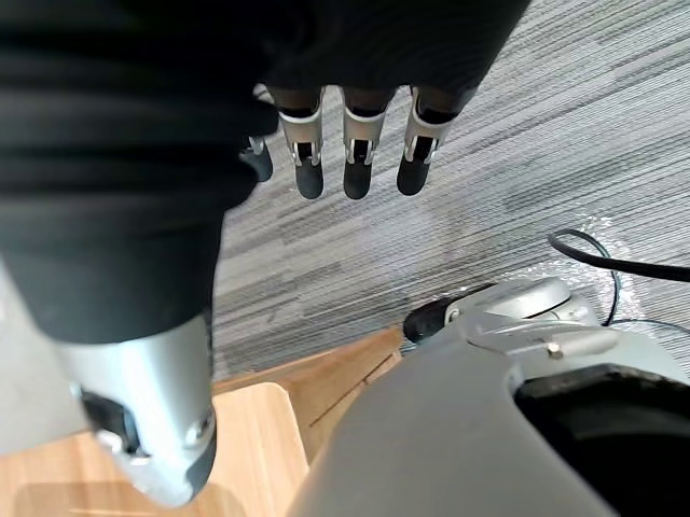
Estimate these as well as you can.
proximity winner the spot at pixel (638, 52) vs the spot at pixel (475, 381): The spot at pixel (475, 381)
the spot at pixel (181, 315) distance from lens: 6.0 cm
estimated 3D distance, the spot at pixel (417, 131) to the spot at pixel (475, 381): 10.5 cm
